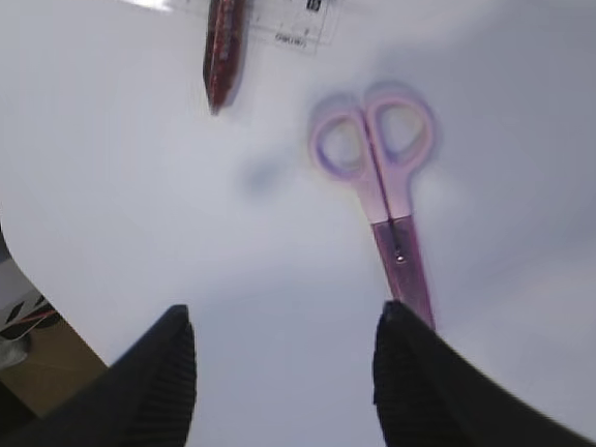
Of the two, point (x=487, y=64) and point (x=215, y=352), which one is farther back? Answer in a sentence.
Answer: Point (x=215, y=352) is farther.
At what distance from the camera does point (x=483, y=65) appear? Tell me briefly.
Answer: Around 0.208m.
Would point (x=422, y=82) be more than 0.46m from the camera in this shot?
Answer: No.
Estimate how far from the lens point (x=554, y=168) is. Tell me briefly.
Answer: Around 0.217m.
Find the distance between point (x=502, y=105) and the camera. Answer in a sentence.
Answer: It's roughly 0.211m from the lens.
